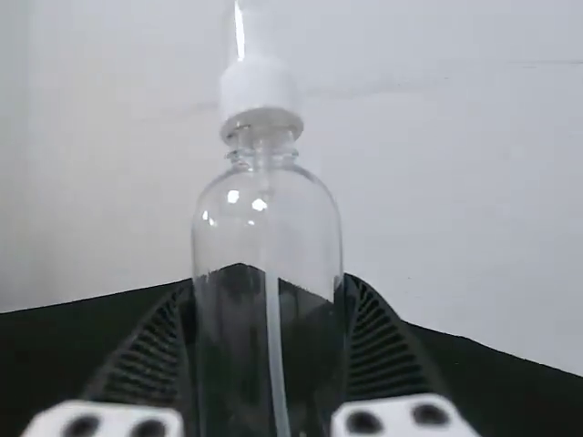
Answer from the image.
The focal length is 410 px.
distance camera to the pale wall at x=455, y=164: 382 mm
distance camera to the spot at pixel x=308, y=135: 498 mm
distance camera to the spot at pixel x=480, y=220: 367 mm
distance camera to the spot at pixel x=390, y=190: 427 mm
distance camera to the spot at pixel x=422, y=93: 402 mm
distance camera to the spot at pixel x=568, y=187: 323 mm
